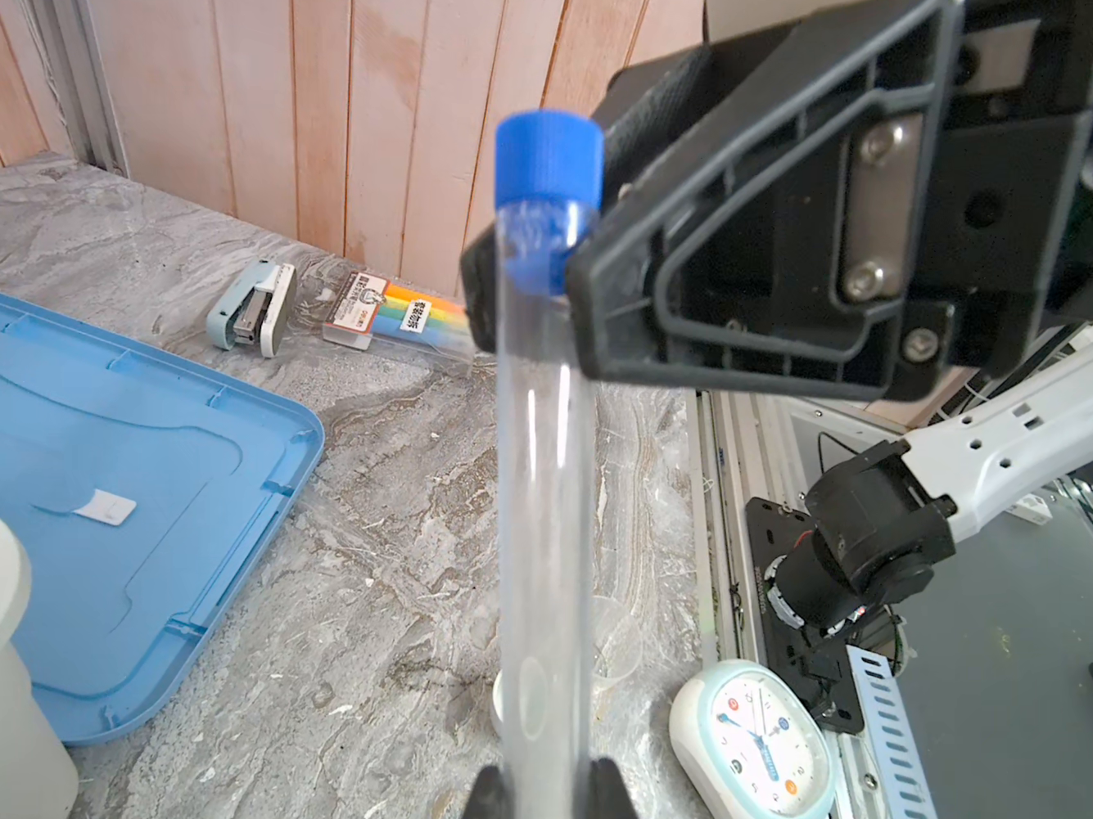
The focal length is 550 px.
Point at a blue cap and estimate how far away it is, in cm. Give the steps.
Location: (548, 141)
Endpoints: (496, 158), (604, 160)
Apparent span = √((604 - 496)² + (160 - 158)²) = 108 px
Actual span ≈ 1.5 cm
Depth = focal length · actual span / apparent span = 550 · 1.5 / 108 = 7.6 cm
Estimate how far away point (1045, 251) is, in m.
0.100
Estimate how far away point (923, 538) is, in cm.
35.7
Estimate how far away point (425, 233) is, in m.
0.637
